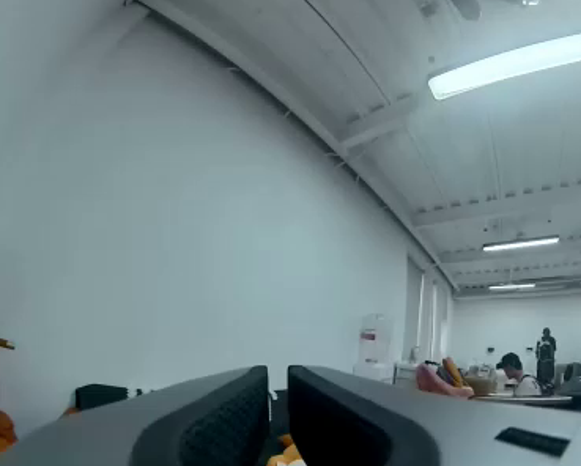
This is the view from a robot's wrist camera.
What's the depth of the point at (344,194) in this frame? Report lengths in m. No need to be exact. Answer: 2.29 metres.
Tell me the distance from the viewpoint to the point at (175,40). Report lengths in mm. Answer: 1247 millimetres.
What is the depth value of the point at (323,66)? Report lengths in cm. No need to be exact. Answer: 161 centimetres.
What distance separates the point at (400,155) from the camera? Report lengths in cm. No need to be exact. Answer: 230 centimetres.
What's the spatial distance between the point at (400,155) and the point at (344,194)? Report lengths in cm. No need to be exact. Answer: 74 centimetres.
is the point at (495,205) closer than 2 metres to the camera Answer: No.
